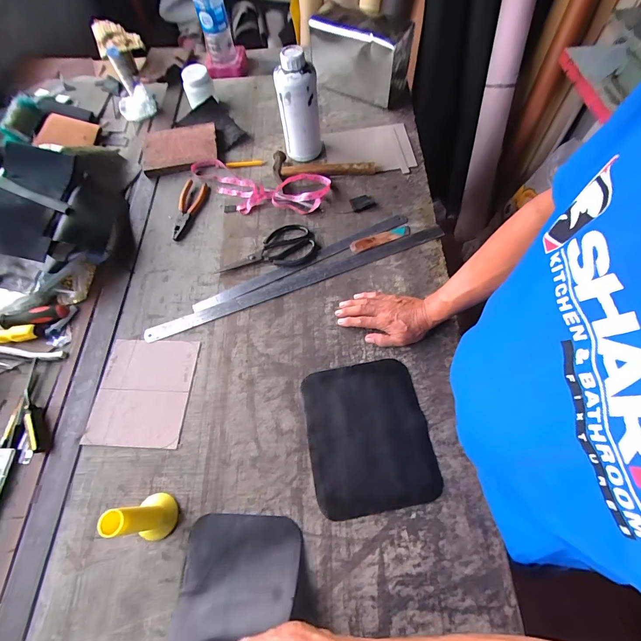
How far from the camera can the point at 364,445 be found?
1.775ft

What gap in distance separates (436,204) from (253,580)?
1745mm

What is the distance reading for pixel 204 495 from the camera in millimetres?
523

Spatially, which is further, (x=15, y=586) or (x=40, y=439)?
(x=40, y=439)

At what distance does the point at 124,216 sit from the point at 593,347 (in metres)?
0.881

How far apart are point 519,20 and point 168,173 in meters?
1.484

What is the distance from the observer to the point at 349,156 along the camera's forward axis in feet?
2.698

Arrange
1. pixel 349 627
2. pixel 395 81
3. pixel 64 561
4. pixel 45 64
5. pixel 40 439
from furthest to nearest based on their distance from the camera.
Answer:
pixel 45 64, pixel 395 81, pixel 40 439, pixel 64 561, pixel 349 627

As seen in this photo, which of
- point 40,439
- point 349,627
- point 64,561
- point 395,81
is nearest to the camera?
point 349,627

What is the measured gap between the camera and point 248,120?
0.918m

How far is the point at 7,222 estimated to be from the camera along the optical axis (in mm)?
665

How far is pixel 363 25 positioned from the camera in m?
0.794

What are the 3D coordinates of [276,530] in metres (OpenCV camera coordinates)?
(-0.064, 0.305, 0.492)

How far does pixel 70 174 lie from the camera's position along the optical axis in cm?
73.0

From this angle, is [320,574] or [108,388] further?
[108,388]

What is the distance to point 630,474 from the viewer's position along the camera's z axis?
19.4cm

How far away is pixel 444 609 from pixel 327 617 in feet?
0.506

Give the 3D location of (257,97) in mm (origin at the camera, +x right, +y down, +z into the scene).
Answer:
(-182, -642, 975)

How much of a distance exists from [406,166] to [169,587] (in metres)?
0.940

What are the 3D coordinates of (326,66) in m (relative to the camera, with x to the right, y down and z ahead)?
(0.018, -0.729, 0.971)

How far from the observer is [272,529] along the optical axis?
0.493 m

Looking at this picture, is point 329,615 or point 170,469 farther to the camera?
point 170,469

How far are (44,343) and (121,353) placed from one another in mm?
159
